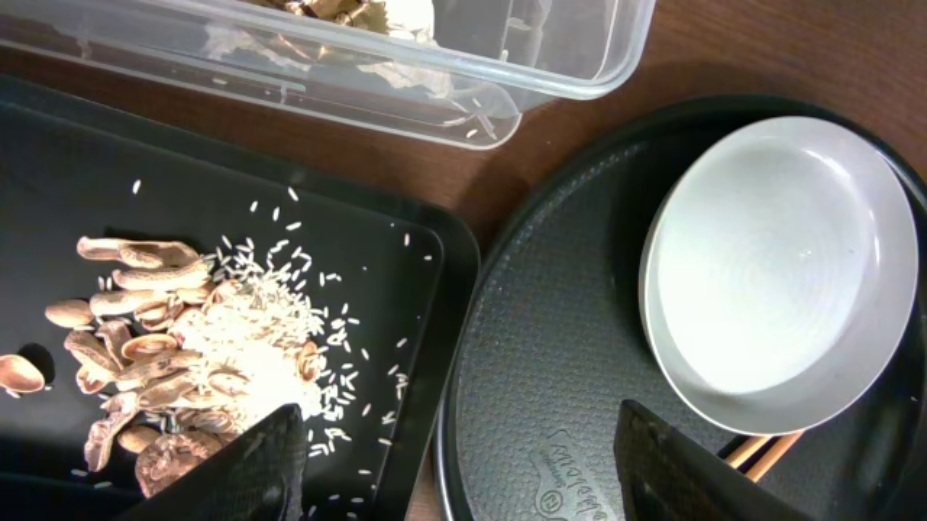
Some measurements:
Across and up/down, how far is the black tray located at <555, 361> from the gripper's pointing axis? 5.3 cm to the right, 9.7 cm down
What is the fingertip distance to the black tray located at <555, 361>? 18.3 cm
